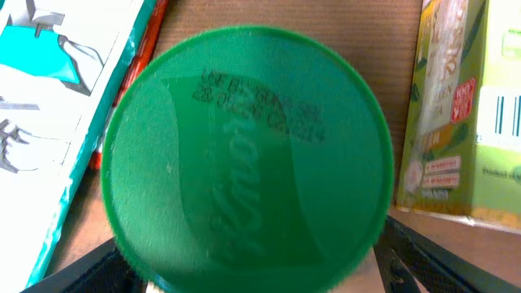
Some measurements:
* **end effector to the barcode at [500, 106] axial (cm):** 1
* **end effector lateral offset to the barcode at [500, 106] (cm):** 8 to the right
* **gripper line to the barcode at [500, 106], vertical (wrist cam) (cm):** 5 up
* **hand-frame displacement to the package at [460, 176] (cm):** 7 to the right; 3 up; 0 forward
